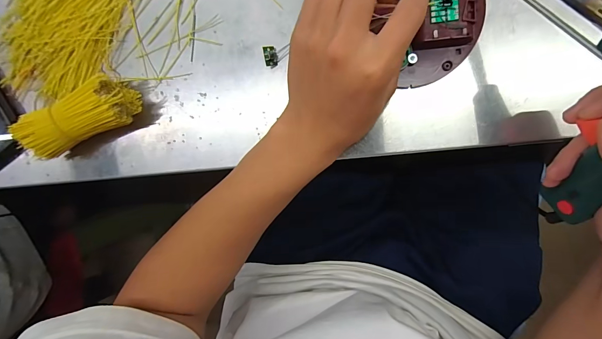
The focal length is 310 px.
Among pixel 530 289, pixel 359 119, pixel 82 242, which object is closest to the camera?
pixel 359 119

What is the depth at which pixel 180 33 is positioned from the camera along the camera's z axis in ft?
1.00

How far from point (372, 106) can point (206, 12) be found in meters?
0.20

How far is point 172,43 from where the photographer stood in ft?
1.01

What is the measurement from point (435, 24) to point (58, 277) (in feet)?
2.93

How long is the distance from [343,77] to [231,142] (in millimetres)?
146

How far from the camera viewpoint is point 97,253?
1.02 meters

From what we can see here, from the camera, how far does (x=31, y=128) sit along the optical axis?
300mm

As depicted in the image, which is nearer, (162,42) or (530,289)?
(162,42)

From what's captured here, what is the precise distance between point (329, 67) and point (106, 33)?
248 millimetres

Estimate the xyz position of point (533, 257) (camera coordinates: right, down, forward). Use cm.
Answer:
(28.9, 10.8, 36.0)

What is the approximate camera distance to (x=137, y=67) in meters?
0.32

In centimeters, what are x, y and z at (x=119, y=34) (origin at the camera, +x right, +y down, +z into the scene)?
(-17.9, -13.4, 31.8)

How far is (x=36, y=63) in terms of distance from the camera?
327mm

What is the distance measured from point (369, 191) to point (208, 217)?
22.7cm

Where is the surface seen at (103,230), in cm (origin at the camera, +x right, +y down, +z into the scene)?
(-62.2, 19.4, 102.3)

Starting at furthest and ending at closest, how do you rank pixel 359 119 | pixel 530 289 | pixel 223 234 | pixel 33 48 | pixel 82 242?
pixel 82 242 > pixel 530 289 > pixel 33 48 > pixel 223 234 > pixel 359 119

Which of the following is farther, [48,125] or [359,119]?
[48,125]

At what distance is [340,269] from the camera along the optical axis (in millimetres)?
379

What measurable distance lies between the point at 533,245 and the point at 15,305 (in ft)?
2.88

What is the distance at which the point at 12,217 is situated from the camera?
63.3 cm

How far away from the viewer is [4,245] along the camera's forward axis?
0.59 metres

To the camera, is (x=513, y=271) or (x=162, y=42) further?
(x=513, y=271)
